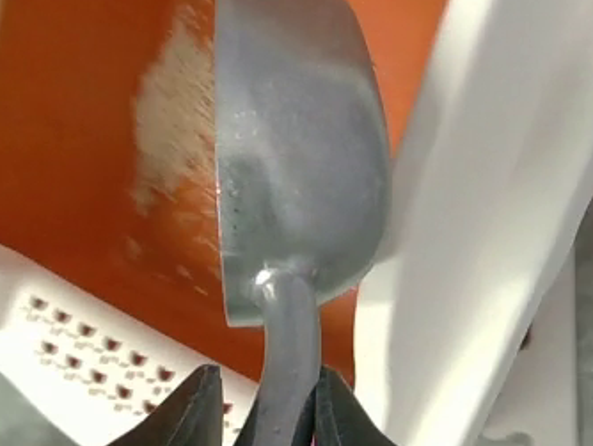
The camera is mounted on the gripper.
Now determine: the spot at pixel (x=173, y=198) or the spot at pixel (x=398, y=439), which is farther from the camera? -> The spot at pixel (x=173, y=198) is deeper.
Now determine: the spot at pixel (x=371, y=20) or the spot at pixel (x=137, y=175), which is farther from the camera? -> The spot at pixel (x=137, y=175) is deeper.
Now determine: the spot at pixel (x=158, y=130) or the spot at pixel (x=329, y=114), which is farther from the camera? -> The spot at pixel (x=158, y=130) is deeper.
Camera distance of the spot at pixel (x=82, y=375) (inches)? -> The depth is 12.4 in.
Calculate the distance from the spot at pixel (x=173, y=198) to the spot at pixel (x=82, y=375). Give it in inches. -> Close to 5.4 in.
